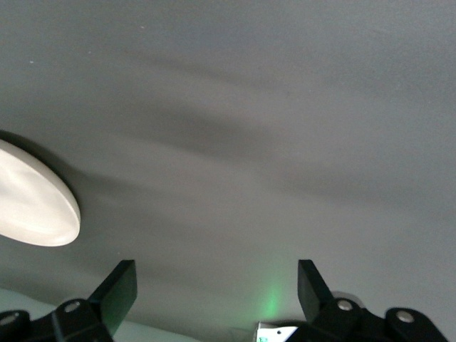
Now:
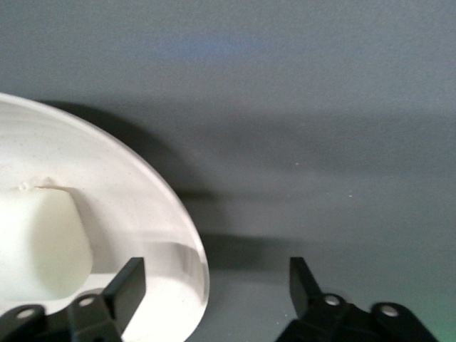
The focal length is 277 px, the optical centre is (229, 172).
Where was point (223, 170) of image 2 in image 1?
[84, 173]
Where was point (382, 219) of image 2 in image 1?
[163, 207]
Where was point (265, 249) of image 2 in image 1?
[113, 208]
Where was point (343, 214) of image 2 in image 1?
[144, 201]
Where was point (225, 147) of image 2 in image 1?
[82, 165]
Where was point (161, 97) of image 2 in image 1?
[49, 140]
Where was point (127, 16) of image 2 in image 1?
[26, 110]
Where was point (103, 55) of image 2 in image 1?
[19, 121]
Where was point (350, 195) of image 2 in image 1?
[144, 194]
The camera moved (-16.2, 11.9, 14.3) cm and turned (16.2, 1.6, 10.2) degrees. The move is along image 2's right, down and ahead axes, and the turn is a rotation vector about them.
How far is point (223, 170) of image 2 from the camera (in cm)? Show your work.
In image 1: (84, 173)
Lens distortion: small
Without the rotation = (84, 173) rotated by (-16.2, -1.6, -10.2) degrees = (75, 283)
Shift in x = 75 - 223 = -148 px
Pixels from centre = 75 - 229 = -154 px
Depth = (focal length · move right - pixels from centre · move ahead) / shift = (277 · (-16.2) - (-154) · 14.3) / (-148) = (-4487.4 - (-2202.2)) / (-148) = -2285.2 / (-148) = 15.4 cm
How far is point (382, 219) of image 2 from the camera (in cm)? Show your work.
In image 1: (163, 207)
Lens distortion: small
Without the rotation = (163, 207) rotated by (-16.2, -1.6, -10.2) degrees = (164, 306)
Shift in x = 164 - 382 = -218 px
Pixels from centre = 164 - 229 = -65 px
Depth = (focal length · move right - pixels from centre · move ahead) / shift = (277 · (-16.2) - (-65) · 14.3) / (-218) = (-4487.4 - (-929.5)) / (-218) = -3557.9 / (-218) = 16.3 cm
